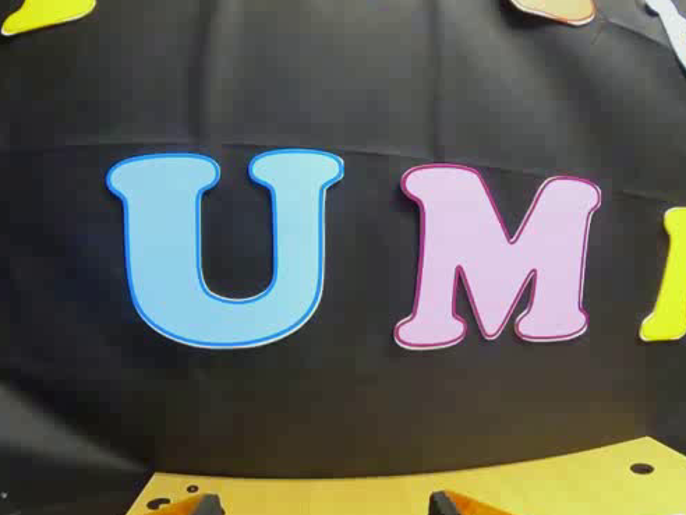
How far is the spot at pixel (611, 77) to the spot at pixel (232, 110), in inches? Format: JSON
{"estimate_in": 27.2}

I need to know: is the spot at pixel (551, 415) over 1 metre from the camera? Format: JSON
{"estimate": false}

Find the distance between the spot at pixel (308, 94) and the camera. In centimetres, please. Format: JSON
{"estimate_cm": 60.9}

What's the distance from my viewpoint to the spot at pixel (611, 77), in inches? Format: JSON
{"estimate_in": 26.7}

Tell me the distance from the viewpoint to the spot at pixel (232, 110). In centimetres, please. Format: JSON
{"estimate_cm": 59.6}

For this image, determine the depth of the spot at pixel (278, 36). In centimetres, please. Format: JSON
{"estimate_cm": 59.0}

